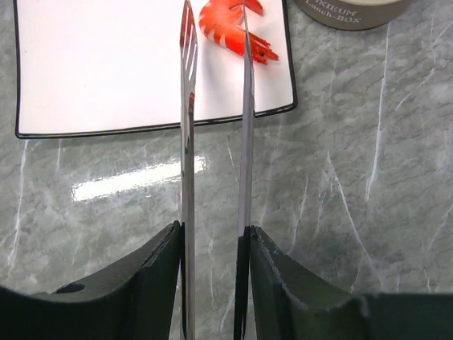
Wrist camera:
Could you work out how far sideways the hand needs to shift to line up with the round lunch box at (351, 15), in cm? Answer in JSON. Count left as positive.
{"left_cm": -9}
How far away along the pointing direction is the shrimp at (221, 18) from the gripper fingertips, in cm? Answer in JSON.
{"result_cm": 18}
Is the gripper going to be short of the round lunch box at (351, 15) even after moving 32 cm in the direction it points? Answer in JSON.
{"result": false}
